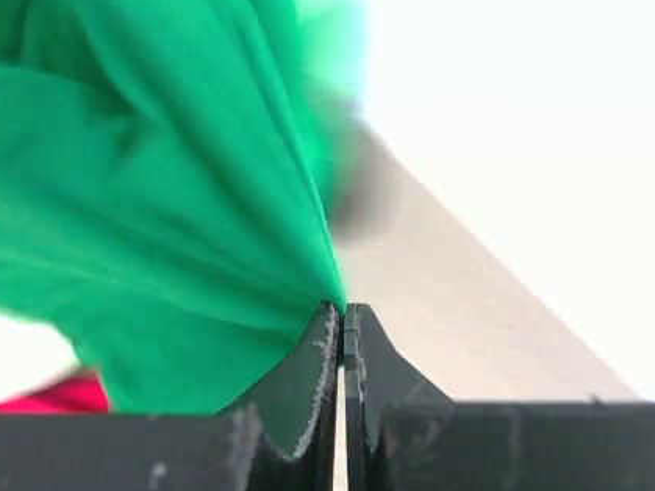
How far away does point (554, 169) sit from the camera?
0.461m

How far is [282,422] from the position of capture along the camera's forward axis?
0.252 feet

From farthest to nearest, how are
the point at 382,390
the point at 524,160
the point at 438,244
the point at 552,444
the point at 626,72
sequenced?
the point at 438,244 → the point at 524,160 → the point at 626,72 → the point at 382,390 → the point at 552,444

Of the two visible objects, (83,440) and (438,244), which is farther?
(438,244)

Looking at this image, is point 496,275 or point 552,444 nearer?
point 552,444

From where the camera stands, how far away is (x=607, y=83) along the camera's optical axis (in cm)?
37.0

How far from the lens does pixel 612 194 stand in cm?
45.1

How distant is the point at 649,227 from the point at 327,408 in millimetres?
455

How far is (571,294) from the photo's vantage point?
59.9 cm

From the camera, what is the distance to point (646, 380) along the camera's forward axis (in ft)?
2.215

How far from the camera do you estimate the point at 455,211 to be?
0.535 metres

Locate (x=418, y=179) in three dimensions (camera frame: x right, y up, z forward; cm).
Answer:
(7.7, 5.6, 51.5)

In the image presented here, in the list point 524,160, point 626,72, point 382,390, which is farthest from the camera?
point 524,160

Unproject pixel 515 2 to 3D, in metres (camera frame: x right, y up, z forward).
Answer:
(0.112, 0.145, 0.356)

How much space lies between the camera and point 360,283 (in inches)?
18.79

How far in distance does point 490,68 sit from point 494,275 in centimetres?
21.3

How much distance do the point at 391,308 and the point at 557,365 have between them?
0.698 ft

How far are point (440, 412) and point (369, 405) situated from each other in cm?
5.0

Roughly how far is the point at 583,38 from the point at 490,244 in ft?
0.781

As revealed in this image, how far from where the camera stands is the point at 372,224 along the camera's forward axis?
486 mm

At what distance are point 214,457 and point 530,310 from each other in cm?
58.3

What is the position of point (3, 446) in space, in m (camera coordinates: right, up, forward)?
(-0.017, -0.011, 0.034)

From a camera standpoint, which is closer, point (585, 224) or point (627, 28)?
point (627, 28)
